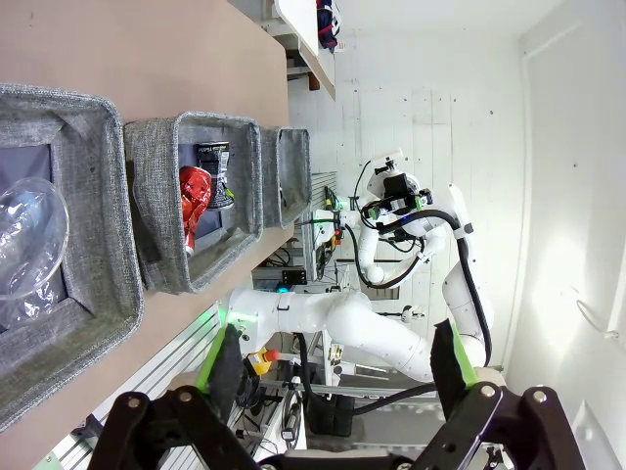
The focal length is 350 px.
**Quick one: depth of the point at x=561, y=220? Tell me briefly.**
The camera is 234.6 cm from the point at x=561, y=220.

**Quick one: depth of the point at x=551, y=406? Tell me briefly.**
The camera is 8.0 cm from the point at x=551, y=406.

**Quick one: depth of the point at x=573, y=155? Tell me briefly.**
The camera is 206.5 cm from the point at x=573, y=155.

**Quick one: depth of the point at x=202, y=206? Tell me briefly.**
The camera is 49.7 cm from the point at x=202, y=206.

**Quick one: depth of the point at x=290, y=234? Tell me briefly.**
The camera is 109.7 cm from the point at x=290, y=234.

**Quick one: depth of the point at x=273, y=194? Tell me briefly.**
The camera is 72.6 cm from the point at x=273, y=194.

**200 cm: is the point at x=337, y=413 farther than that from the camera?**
Yep

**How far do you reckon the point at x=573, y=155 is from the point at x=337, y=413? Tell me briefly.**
Around 263.1 cm, point to point.

